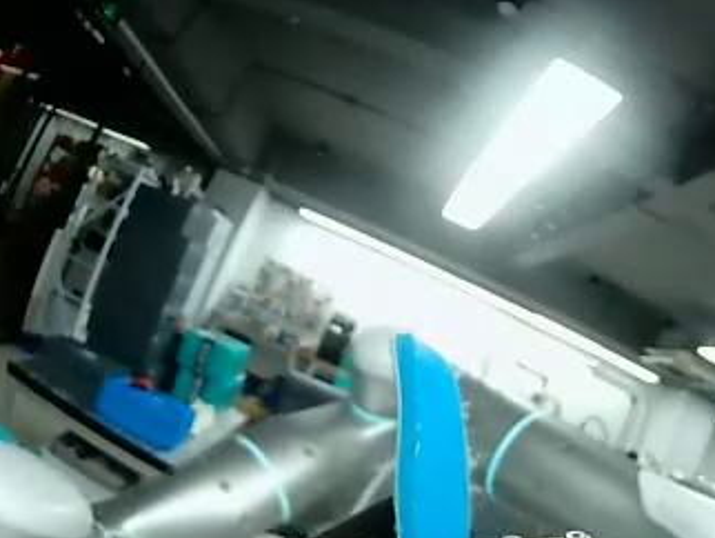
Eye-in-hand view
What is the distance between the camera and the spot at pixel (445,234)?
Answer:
525cm
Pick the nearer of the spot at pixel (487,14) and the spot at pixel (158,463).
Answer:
The spot at pixel (158,463)
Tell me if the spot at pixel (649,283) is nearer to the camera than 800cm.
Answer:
Yes
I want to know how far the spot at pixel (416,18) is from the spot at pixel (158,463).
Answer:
287cm
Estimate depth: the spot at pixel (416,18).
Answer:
279cm
